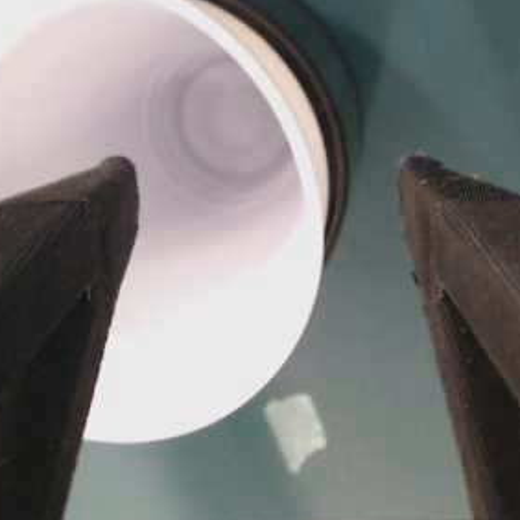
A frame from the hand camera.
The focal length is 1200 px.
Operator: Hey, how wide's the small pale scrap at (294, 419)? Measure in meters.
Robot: 0.012 m
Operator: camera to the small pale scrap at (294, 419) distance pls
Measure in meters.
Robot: 0.295 m
